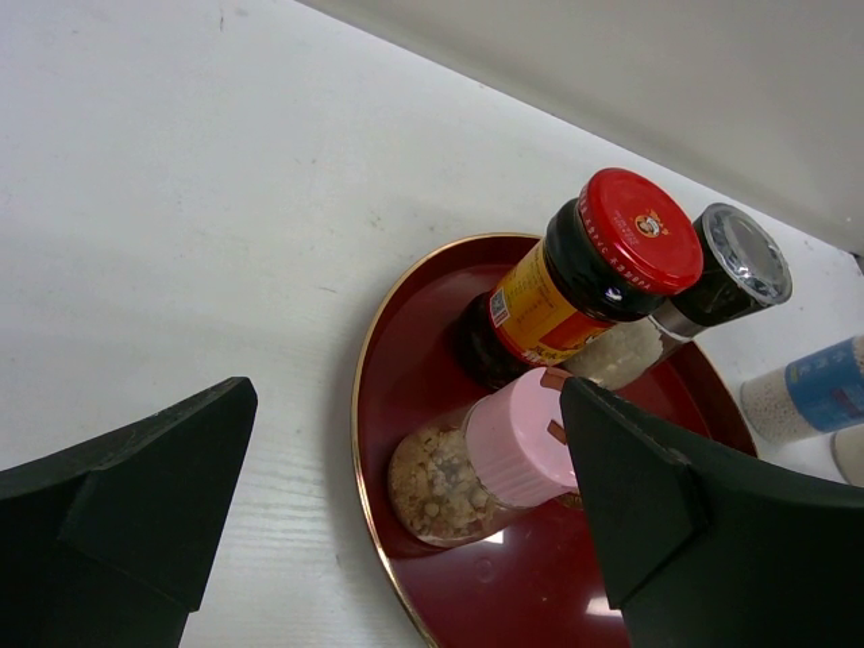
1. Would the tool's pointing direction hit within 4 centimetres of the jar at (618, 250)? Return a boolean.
false
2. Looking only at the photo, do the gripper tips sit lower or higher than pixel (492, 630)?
The gripper tips are higher in the photo.
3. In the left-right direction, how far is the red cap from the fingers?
Should be 9.8 centimetres to the right.
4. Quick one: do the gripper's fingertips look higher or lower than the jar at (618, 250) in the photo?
In the photo, the gripper's fingertips appear lower than the jar at (618, 250).
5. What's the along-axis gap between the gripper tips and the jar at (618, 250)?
Roughly 8.1 centimetres.
